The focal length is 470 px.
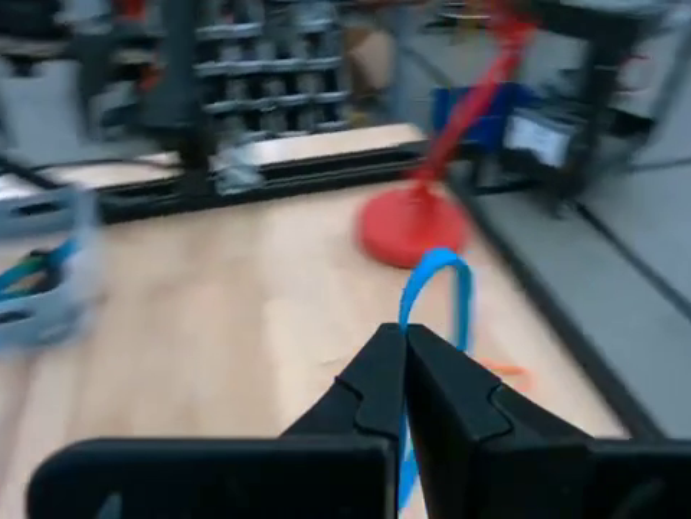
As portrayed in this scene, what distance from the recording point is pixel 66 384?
464 millimetres

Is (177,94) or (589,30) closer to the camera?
(177,94)

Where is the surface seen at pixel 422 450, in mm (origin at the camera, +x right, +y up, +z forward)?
(14, -36, 86)

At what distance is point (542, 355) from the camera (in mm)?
478

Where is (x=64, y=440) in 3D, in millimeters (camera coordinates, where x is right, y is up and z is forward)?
(-253, -163, 420)

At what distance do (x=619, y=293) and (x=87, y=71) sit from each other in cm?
182.0

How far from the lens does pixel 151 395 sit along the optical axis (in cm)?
45.3

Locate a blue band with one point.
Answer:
[439,294]

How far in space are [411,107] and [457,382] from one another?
2963 millimetres

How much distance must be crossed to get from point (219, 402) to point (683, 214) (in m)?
2.281

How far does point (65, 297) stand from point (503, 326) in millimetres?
457

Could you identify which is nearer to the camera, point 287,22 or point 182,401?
point 182,401

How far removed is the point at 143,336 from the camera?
50.7 cm

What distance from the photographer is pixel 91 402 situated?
0.448 metres

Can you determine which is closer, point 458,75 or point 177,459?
point 177,459

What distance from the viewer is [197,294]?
55.4 centimetres

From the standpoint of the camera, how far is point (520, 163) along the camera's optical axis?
6.490 feet

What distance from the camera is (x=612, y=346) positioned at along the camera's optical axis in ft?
4.932
